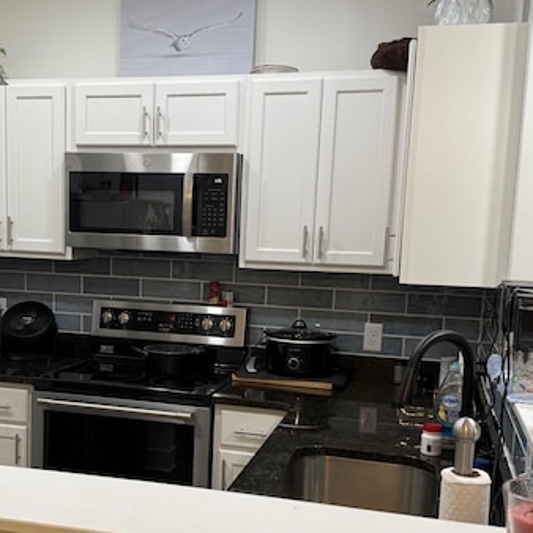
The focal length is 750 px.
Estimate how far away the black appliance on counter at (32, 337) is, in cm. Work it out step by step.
Edge pixels: (28, 300), (28, 365)
Physical size ≈ 30.3 cm
Size in the image = 365 - 300 = 65 px
Depth = focal length × physical size / size in the image = 750 × 30.3 / 65 = 349.6 cm
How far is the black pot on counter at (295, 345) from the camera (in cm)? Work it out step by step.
Edge pixels: (264, 348), (334, 348)
Physical size ≈ 28.3 cm
Size in the image = 334 - 264 = 70 px
Depth = focal length × physical size / size in the image = 750 × 28.3 / 70 = 303.2 cm
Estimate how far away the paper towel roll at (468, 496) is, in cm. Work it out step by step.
Edge pixels: (473, 468), (473, 523)
Physical size ≈ 8.2 cm
Size in the image = 523 - 468 = 55 px
Depth = focal length × physical size / size in the image = 750 × 8.2 / 55 = 111.8 cm
